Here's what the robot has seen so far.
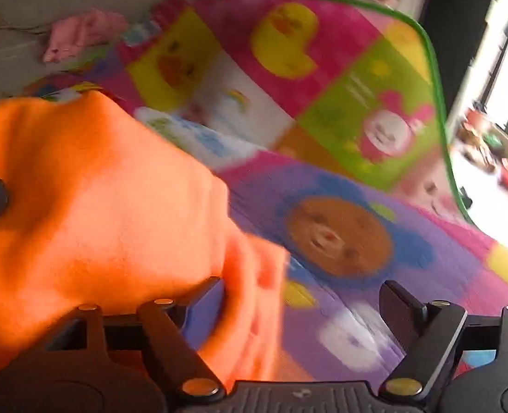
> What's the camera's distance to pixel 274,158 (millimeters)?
Its depth is about 334 mm.
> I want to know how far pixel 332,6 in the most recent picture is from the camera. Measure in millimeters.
Roughly 464 mm.
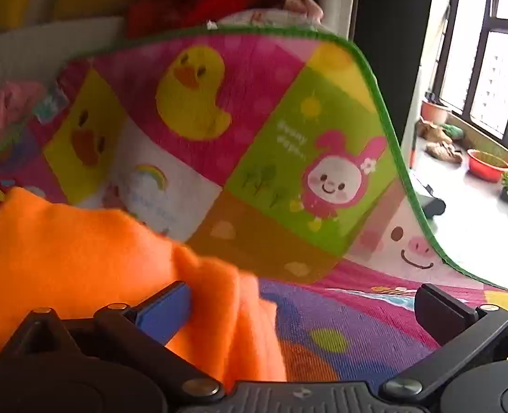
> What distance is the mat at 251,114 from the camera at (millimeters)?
Maybe 428 mm.
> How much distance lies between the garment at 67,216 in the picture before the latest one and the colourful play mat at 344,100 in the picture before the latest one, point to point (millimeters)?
About 493 mm.
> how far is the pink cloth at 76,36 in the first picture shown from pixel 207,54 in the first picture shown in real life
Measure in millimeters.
Looks like 537 mm.
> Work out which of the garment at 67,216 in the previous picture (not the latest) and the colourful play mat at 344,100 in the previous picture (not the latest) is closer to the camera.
The garment is closest.
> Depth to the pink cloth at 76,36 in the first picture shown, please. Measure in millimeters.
826 mm or so.
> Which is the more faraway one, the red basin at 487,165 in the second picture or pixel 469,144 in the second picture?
The more distant is pixel 469,144 in the second picture.
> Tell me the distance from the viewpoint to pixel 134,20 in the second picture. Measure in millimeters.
914 mm, roughly.
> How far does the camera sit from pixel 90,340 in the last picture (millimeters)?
I'd say 86 mm.
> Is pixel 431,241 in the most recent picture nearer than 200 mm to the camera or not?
Nope
